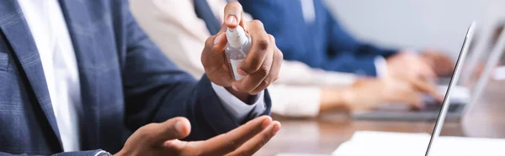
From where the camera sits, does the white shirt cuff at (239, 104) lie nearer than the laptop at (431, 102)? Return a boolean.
true
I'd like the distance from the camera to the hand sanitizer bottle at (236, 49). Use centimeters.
The hand sanitizer bottle at (236, 49) sits about 154.6 centimeters away.
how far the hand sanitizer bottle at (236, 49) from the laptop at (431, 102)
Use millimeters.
Looks like 951 millimeters.
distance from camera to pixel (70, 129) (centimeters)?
172.8 centimeters or so.
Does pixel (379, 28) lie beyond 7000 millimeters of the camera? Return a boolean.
false
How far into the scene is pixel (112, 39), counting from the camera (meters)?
Estimated at 1.773 meters.
